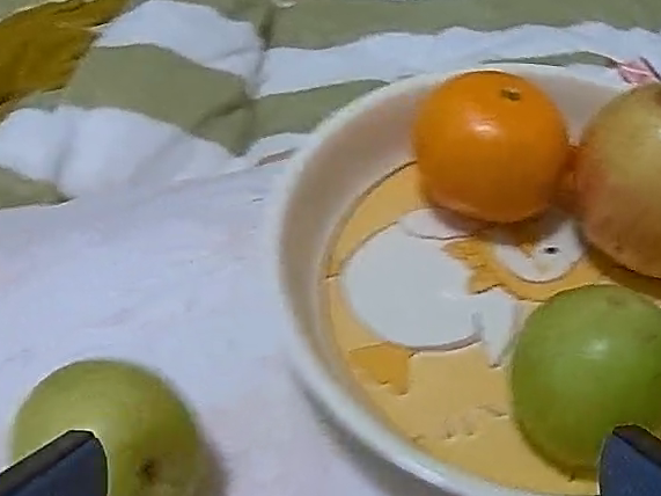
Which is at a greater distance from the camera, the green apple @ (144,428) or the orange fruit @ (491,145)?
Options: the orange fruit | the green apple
the orange fruit
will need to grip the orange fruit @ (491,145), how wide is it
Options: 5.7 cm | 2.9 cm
5.7 cm
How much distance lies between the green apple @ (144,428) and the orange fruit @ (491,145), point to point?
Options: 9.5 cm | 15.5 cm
15.5 cm
